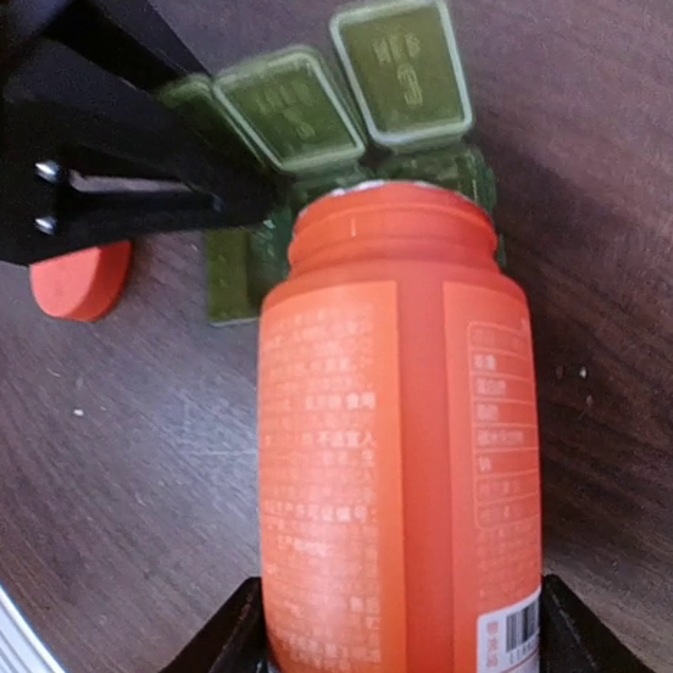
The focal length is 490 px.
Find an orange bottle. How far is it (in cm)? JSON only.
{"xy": [403, 468], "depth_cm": 6.7}
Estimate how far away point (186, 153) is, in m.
0.10
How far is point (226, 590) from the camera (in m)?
0.16
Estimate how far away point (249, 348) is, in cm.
15.8
